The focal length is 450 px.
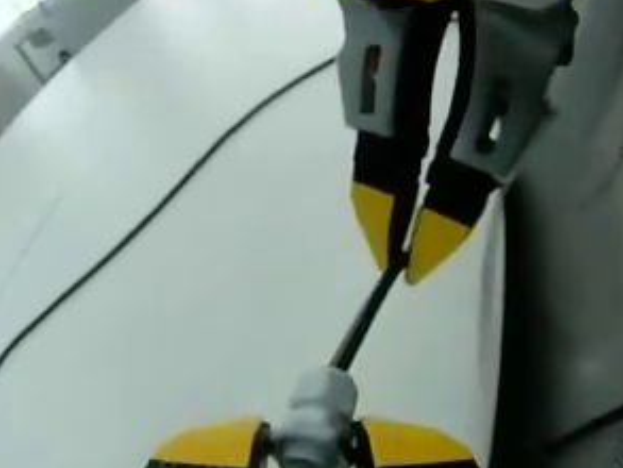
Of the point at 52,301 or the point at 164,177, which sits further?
the point at 164,177

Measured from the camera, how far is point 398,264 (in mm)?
194

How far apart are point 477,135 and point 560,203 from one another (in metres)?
0.17

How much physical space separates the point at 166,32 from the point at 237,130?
0.58m

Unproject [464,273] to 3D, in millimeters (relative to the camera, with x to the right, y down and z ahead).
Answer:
(98, 26, 277)

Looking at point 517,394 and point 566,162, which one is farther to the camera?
point 566,162

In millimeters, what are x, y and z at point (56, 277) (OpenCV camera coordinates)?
(-284, 50, 443)

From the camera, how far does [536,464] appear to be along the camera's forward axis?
0.621 ft

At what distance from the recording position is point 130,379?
1.042 ft

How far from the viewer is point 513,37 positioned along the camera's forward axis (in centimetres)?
12.0

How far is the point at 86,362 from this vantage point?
1.131ft

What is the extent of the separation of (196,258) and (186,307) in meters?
0.05

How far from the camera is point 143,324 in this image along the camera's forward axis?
35.0 centimetres

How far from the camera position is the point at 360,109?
170mm

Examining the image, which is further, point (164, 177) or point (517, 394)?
point (164, 177)

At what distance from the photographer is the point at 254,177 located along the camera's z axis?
16.54 inches

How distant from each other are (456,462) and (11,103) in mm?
3246

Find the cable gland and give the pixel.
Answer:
(317, 430)
